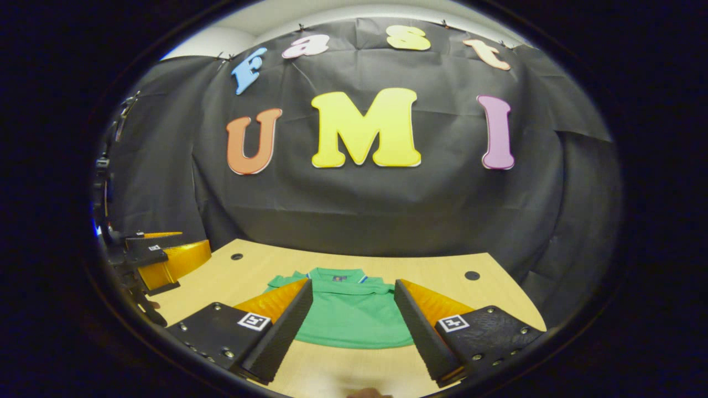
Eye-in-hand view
small label in view = yes
